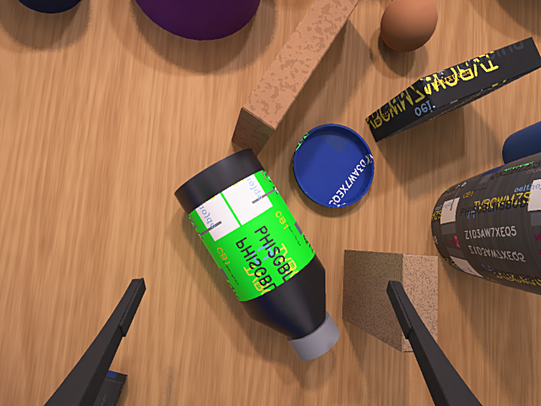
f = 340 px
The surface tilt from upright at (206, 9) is 0 deg.
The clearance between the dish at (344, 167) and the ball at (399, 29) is 7.2 centimeters.
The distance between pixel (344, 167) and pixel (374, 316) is 10.7 centimeters.
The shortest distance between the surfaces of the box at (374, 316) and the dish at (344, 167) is 3.0 centimeters.
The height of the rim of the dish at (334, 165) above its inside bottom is 0.7 centimeters.
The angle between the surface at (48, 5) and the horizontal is 85 deg.
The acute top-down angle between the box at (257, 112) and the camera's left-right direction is 58 deg.
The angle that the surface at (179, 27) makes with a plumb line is 0 deg.
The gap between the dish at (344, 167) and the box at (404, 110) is 1.2 centimeters.
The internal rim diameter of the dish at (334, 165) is 5.7 centimeters.
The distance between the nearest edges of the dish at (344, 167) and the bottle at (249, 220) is 2.4 centimeters.
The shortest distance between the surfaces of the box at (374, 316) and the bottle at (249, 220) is 1.4 centimeters.
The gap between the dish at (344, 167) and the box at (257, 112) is 1.9 centimeters.
